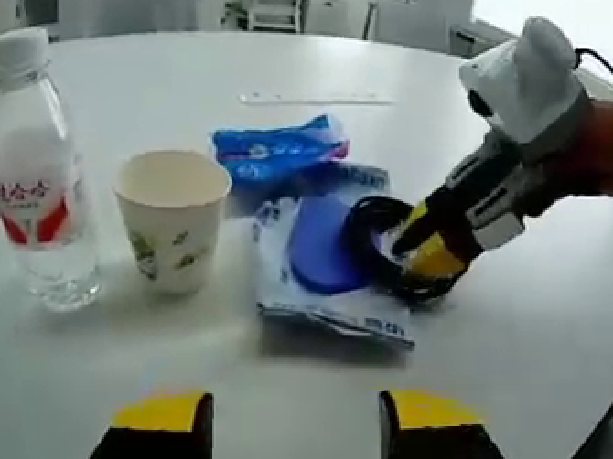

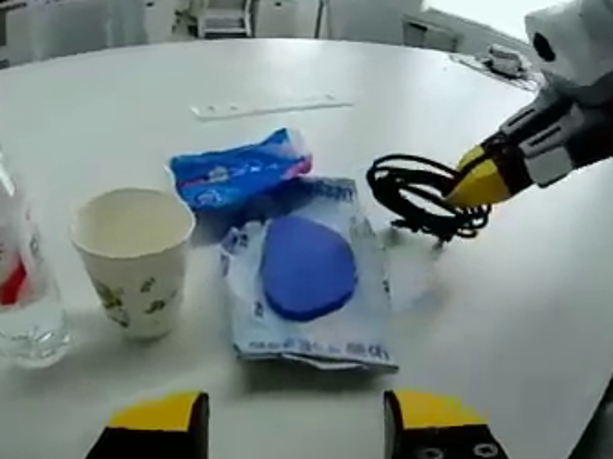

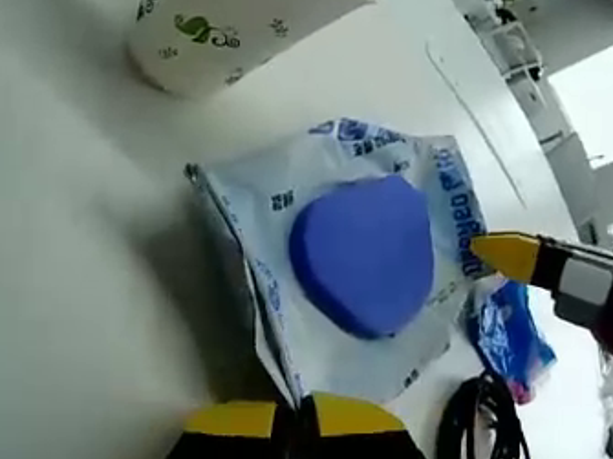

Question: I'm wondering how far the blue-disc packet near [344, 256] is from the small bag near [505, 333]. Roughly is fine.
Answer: 0.21 m.

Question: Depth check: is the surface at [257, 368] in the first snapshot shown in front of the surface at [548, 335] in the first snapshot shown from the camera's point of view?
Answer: Yes.

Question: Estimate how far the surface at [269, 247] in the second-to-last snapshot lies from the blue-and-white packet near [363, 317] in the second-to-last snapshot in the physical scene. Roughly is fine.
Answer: 0.09 m.

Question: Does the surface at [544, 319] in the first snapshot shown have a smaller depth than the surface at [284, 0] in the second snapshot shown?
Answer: Yes.

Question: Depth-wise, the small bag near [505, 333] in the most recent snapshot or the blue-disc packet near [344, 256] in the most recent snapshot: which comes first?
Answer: The blue-disc packet.

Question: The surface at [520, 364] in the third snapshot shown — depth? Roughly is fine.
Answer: 0.29 m.

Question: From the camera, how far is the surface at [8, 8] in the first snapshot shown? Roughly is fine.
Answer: 2.80 m.

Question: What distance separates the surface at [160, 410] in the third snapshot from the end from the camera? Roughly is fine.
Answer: 0.09 m.

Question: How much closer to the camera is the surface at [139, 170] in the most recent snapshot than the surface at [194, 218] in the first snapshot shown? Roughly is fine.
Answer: 0.09 m.

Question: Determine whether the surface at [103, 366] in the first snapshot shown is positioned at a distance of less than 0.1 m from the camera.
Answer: No.

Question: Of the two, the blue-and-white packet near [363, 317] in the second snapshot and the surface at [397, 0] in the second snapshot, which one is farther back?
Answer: The surface at [397, 0] in the second snapshot.

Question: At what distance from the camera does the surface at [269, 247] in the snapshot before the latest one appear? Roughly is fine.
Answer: 0.31 m.

